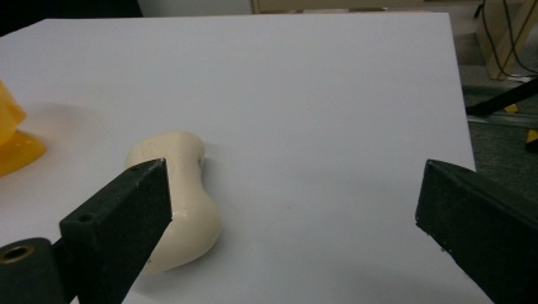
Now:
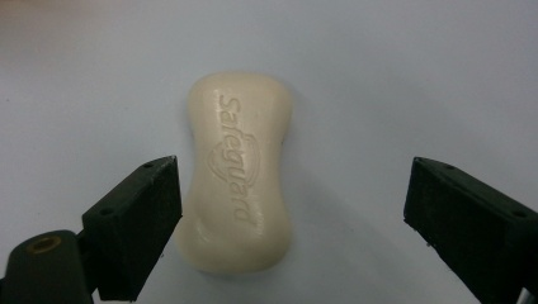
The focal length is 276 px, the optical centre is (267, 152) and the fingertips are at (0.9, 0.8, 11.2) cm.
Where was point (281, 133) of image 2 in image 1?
[192, 153]
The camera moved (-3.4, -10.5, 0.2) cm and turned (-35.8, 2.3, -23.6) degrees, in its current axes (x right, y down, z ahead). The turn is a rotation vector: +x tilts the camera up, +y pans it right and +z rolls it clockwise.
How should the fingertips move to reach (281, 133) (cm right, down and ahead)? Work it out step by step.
Same point in image 1: (192, 153)
Lens distortion: small
Without the rotation = (192, 153) rotated by (35.8, -2.3, 23.6) degrees = (208, -88)
Shift in y = -88 − 133 = -221 px
Pixels from centre = -88 − 152 = -240 px
Depth = (focal length × move down − pixels from centre × move ahead) ÷ shift = (276 × (-10.5) − (-240) × 0.2) ÷ (-221) = (-2898 − (-48)) ÷ (-221) = -2850 ÷ (-221) = 12.9 cm
Right of the camera = (x − centre x) × depth ÷ focal length = (281 − 267) × 12.9 ÷ 276 = 0.7 cm
Down from the camera = (y − centre y) × depth ÷ focal length = (133 − 152) × 12.9 ÷ 276 = -0.9 cm
Offset = (right, down, depth) − fingertips = (0.7, -0.9, 12.9) − (0.9, 0.8, 11.2) = (-0.2, -1.7, 1.7) cm
If I closed now, would that point be between the fingertips? no
